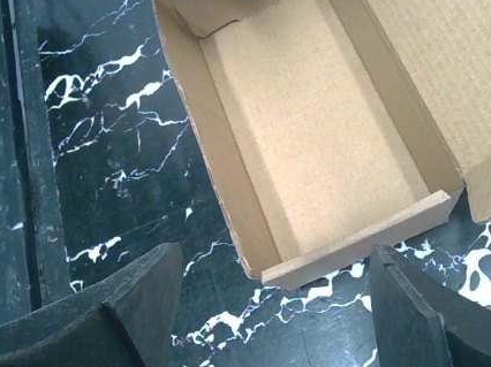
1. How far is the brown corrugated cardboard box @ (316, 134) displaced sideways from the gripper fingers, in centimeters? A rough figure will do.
2 centimeters to the right
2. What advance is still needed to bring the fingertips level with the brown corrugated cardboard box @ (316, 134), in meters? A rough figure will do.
0.13 meters
